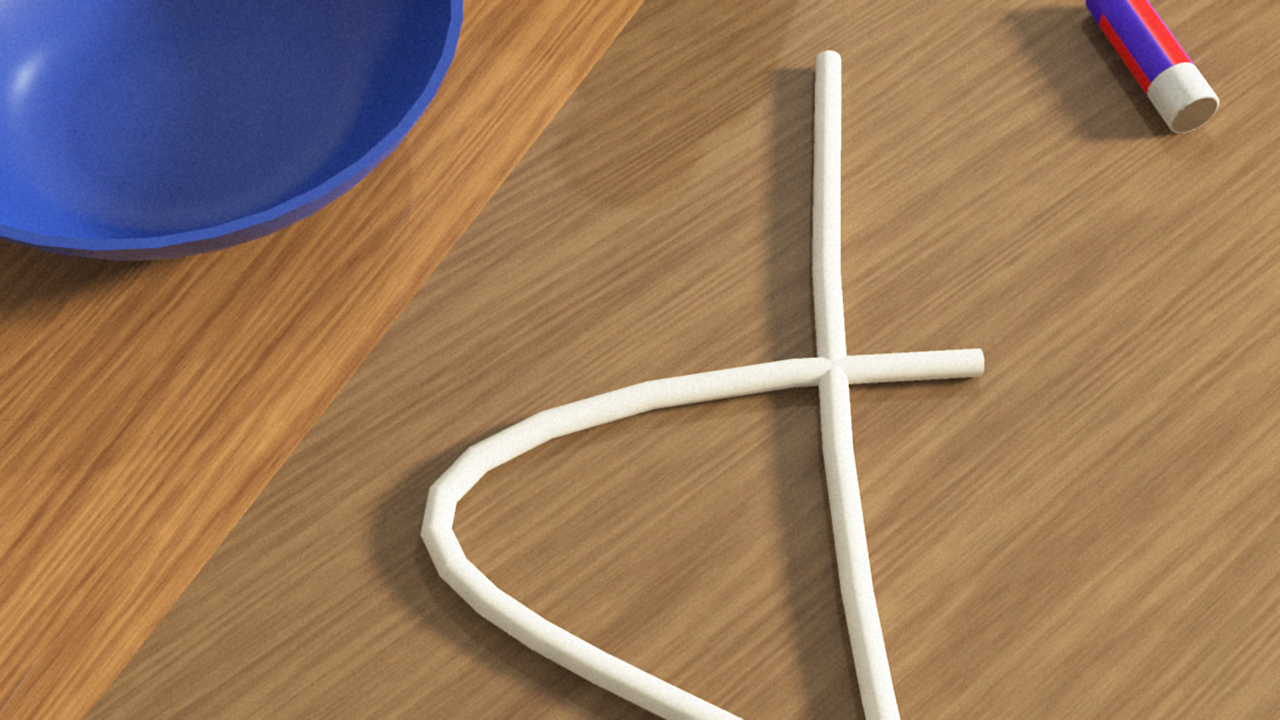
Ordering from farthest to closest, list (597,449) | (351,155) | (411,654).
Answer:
(351,155) > (597,449) > (411,654)

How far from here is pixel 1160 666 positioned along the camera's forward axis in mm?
340

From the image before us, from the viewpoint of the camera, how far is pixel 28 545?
350 mm

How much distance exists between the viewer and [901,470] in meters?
0.366

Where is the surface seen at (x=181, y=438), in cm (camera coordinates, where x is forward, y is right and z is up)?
(36.7, -10.7, -1.8)

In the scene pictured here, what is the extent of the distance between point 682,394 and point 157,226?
14.1 cm

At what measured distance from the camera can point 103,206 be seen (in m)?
0.400

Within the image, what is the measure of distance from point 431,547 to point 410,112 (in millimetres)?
104

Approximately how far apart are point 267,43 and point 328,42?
1.7 centimetres

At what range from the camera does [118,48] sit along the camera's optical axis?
0.432 meters

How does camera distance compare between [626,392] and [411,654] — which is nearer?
[411,654]

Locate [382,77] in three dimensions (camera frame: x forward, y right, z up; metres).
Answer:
(0.416, -0.068, 0.075)

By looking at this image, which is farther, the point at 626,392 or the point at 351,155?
the point at 351,155

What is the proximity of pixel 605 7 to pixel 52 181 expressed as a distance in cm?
15.9

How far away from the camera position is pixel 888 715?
12.80 inches

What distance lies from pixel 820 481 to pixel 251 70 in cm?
19.4

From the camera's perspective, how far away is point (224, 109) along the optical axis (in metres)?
0.420

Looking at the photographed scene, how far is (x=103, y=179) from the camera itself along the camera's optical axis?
0.405 meters

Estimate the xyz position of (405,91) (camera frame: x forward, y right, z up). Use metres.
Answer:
(0.402, -0.060, 0.069)

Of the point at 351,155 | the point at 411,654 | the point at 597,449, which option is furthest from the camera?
the point at 351,155

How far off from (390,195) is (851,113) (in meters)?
0.127

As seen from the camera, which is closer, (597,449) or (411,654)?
(411,654)

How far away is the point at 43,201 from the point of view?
1.296 ft
